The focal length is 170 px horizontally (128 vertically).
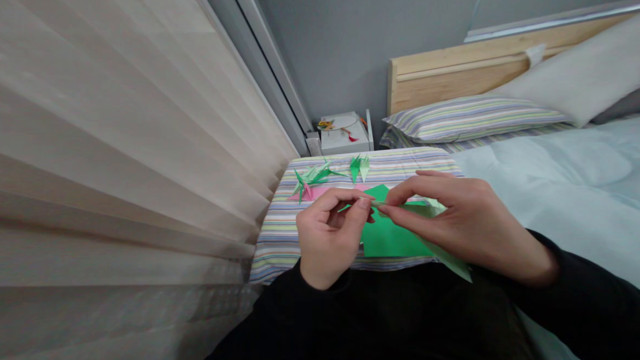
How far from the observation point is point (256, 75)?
0.671 meters

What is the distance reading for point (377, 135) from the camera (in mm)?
1446

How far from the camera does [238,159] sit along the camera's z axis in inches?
16.47

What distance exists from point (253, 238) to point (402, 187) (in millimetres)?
420

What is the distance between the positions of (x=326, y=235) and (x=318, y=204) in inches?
1.55

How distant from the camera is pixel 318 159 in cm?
59.4

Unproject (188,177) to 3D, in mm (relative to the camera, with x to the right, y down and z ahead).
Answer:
(-221, -5, 328)

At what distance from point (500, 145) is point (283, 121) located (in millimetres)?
902

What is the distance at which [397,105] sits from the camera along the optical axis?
40.39 inches

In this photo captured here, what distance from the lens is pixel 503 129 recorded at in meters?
0.684

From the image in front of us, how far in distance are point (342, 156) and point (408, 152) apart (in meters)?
0.210

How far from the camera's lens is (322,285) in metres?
0.162

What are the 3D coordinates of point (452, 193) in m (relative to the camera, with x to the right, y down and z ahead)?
(0.097, 0.013, 0.114)

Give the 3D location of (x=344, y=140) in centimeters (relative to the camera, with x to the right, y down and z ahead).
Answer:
(12.8, -25.8, 85.3)

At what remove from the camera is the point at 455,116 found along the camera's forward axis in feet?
2.359

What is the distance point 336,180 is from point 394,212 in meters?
0.328

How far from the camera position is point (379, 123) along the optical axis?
139.0 cm
